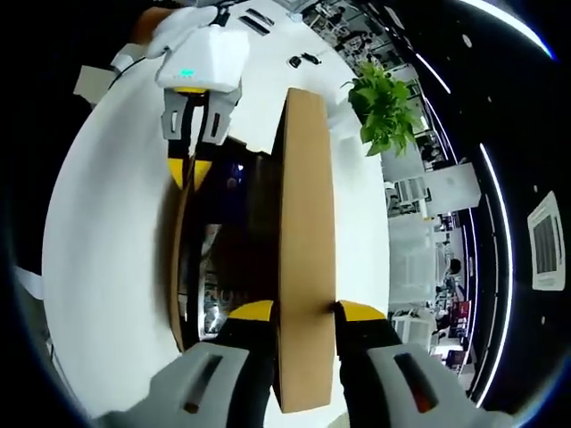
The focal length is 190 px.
**Is the surface at <269, 200> more distant from the camera than 19 cm? Write 1 for yes and 0 for no.**
1

**Tell me how far into the scene the surface at <338, 212> sits, measured from the camera. Answer in cm. Use a full sentence.**
From the lens, the surface at <338, 212> is about 58.1 cm away.

**Depth comparison between the surface at <384, 102> and the surface at <409, 73>: which is farther? Use a full sentence.**
Of the pair the surface at <384, 102> and the surface at <409, 73>, the one farther out is the surface at <409, 73>.

**Of the surface at <354, 292> and the surface at <394, 160>, which sits deeper in the scene? Use a full sentence.**
Between the surface at <354, 292> and the surface at <394, 160>, the greater distance from the camera belongs to the surface at <394, 160>.

**For this image, determine the depth of the surface at <276, 60>. Answer in cm. Use a full sentence.**
Along the camera's viewing axis, the surface at <276, 60> is 49.9 cm out.

**How far off is the surface at <338, 212> from the surface at <384, 102> in cm? Use a full sentence.**
The direct distance between the surface at <384, 102> and the surface at <338, 212> works out to 39.3 cm.

